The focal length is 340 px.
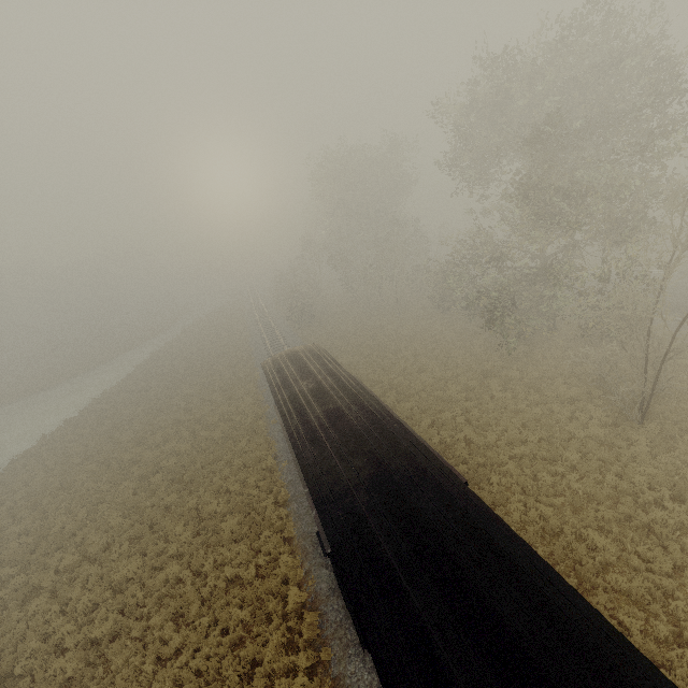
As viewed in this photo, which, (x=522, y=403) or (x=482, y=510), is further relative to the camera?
(x=522, y=403)

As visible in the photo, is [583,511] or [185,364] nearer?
[583,511]

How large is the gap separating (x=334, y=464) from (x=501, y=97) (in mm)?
21594

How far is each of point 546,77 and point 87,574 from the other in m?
31.0

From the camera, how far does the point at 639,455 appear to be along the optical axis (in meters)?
13.9

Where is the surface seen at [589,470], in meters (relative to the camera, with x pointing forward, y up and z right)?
(14.05, -5.16, 10.03)

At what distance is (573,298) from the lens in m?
20.8

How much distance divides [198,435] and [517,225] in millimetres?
23602

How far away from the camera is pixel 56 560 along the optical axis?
16234 mm

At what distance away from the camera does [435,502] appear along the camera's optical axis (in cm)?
777

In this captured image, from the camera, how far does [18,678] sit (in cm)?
1194

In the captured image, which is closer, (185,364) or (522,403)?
(522,403)

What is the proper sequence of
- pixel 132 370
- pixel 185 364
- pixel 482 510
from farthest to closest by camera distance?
pixel 132 370, pixel 185 364, pixel 482 510

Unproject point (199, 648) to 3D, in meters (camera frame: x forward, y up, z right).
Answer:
(11.49, -10.18, -4.83)

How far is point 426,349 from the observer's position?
27953 millimetres

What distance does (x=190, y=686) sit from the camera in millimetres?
10352

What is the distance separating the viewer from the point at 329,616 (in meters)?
11.0

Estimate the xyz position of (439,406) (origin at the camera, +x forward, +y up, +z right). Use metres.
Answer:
(20.36, -3.72, 5.63)

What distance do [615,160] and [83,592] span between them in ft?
99.5

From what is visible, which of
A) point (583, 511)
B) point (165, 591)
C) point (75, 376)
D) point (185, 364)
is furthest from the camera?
point (75, 376)
